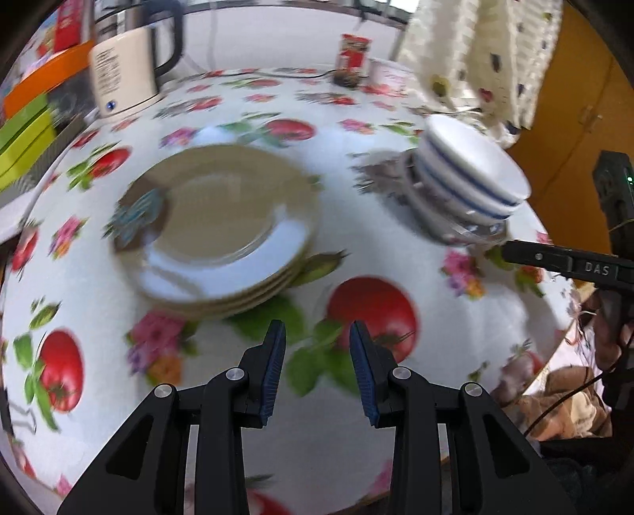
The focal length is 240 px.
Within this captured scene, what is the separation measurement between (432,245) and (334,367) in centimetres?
14.1

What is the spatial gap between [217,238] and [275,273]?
0.049m

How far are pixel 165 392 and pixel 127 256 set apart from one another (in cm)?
9.8

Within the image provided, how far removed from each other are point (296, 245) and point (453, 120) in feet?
0.663

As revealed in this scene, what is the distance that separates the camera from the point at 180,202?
154 mm

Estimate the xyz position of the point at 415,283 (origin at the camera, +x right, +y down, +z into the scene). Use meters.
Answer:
(0.077, 0.013, 0.178)

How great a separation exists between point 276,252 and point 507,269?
0.244 meters

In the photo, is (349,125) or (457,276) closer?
(457,276)

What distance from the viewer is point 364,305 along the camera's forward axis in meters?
0.161

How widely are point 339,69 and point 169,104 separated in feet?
1.193

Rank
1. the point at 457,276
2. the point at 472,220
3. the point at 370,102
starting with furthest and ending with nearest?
1. the point at 370,102
2. the point at 457,276
3. the point at 472,220

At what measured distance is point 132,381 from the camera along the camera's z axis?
0.108 meters

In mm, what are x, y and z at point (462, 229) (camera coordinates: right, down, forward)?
(116, -28, 166)

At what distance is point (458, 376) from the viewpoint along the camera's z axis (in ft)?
0.459

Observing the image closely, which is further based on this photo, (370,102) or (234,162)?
(370,102)

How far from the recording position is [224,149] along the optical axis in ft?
0.599

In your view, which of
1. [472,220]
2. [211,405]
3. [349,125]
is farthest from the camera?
[349,125]

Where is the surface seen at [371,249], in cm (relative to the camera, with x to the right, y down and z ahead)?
(4.4, -1.3, 18.9)

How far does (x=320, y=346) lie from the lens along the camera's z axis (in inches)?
5.61

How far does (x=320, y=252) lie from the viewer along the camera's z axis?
0.180 meters

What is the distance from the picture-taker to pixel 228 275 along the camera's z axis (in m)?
0.128

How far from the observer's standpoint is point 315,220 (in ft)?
0.499

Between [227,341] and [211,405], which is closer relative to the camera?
[211,405]
